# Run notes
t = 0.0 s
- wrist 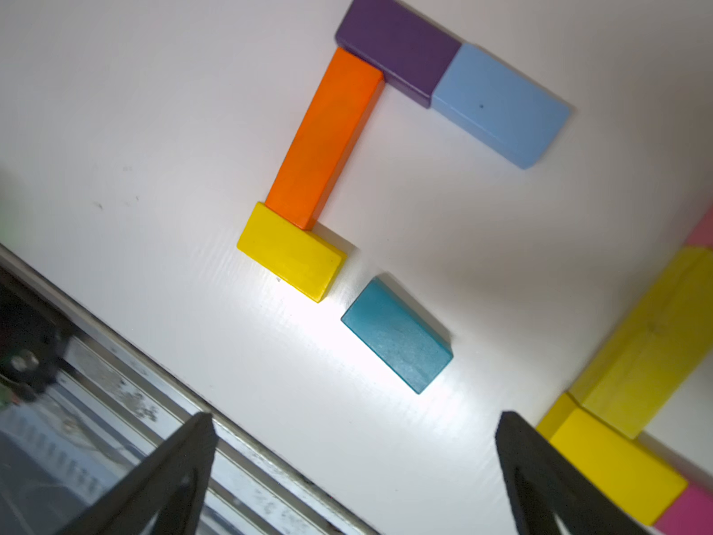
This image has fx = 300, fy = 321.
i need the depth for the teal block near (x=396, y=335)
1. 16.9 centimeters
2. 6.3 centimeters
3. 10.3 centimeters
1
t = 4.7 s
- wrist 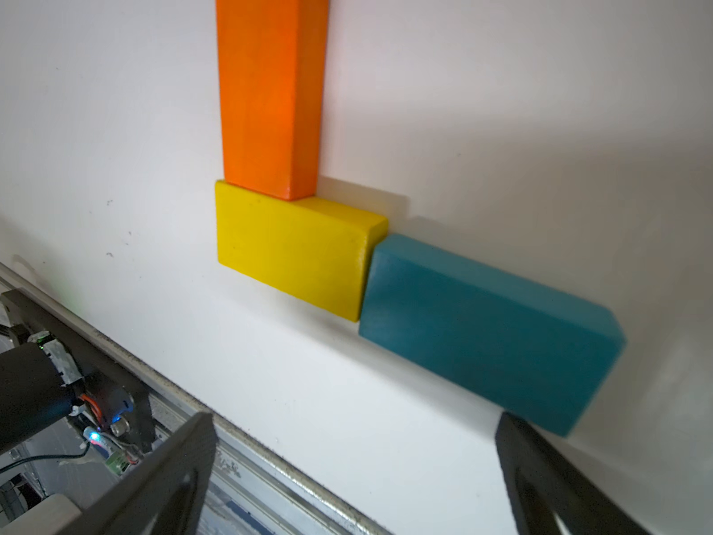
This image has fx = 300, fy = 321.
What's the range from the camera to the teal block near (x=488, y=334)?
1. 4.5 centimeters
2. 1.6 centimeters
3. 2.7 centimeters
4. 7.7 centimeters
4
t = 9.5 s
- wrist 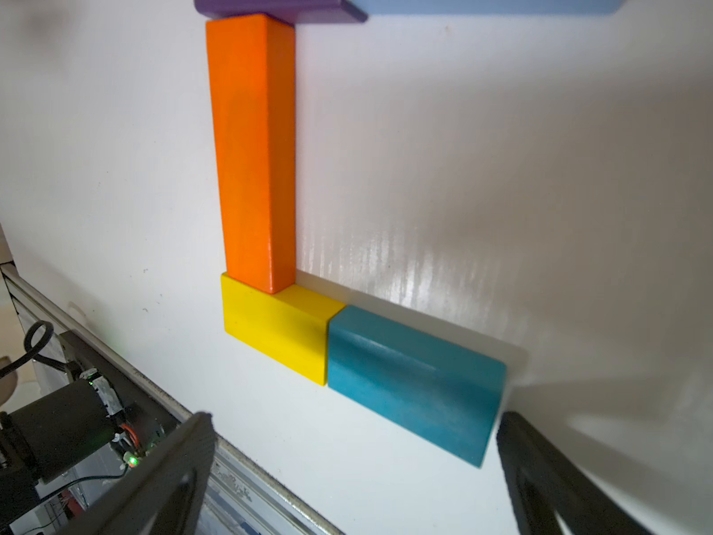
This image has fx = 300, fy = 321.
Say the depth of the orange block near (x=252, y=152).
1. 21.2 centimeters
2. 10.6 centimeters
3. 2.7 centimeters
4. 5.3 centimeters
2
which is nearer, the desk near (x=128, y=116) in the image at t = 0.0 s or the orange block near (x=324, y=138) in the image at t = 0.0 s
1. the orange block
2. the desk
1
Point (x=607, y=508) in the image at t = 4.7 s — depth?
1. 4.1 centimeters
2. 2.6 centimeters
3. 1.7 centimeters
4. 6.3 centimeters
4
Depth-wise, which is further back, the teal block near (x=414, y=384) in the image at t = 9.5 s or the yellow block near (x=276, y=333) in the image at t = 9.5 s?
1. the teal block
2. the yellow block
2
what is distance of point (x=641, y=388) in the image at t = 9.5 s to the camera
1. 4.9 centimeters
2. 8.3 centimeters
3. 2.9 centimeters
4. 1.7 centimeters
2
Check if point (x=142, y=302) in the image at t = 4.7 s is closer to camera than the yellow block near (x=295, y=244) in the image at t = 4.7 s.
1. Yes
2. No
2
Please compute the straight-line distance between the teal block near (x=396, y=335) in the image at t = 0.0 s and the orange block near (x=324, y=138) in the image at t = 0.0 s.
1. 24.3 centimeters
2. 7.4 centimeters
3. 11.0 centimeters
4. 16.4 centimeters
3
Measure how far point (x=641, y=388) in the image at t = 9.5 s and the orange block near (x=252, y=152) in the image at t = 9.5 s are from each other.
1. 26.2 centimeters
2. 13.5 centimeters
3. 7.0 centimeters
2
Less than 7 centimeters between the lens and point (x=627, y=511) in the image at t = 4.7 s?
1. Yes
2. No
2
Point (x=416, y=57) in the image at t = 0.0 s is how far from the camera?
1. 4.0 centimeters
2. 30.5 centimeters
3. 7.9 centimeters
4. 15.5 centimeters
4
